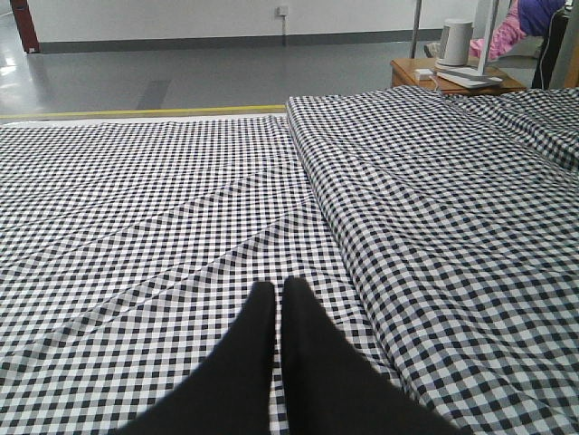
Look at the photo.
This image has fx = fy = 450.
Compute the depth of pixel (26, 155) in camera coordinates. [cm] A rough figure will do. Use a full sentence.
From where the picture was taken, pixel (26, 155) is about 128 cm away.
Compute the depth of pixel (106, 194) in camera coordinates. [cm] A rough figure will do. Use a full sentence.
From where the picture was taken, pixel (106, 194) is about 107 cm away.
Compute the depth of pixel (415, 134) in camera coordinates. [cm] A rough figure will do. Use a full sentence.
From where the picture was taken, pixel (415, 134) is about 112 cm away.
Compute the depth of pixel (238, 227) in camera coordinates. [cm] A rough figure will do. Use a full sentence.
From where the picture was taken, pixel (238, 227) is about 94 cm away.
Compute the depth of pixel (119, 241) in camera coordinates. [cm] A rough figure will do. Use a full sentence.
From where the picture was taken, pixel (119, 241) is about 90 cm away.
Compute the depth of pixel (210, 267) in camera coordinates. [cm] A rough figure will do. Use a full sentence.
From where the picture was taken, pixel (210, 267) is about 81 cm away.
